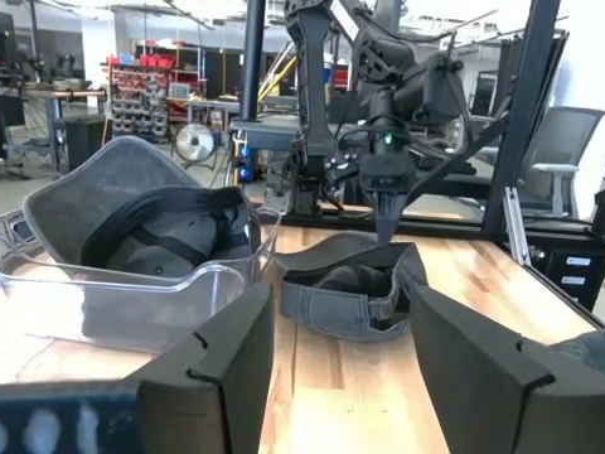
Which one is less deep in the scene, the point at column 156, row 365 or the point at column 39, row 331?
the point at column 156, row 365

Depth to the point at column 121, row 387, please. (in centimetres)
4 cm

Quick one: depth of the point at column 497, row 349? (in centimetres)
7 cm

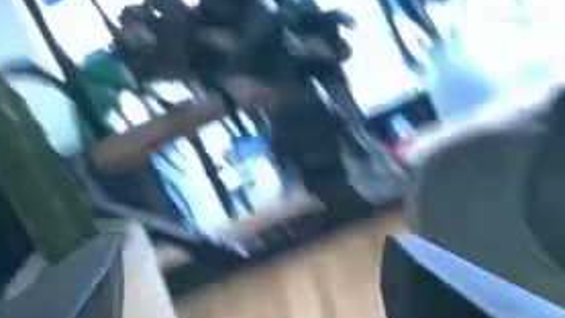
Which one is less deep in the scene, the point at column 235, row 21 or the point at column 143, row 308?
the point at column 235, row 21

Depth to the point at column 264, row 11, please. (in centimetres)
52 cm

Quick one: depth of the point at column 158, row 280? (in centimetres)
68 cm

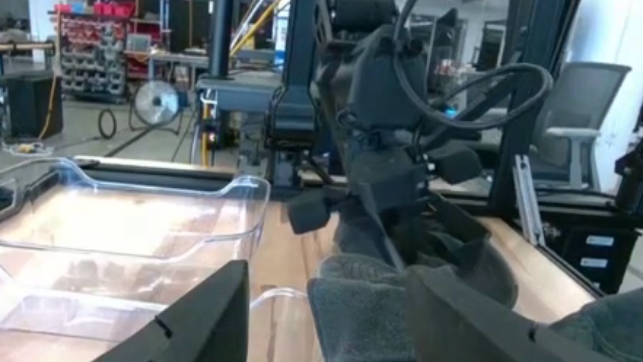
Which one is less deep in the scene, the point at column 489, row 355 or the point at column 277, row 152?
the point at column 489, row 355

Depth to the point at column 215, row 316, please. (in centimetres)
7 cm

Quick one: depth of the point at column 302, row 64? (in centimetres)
70 cm

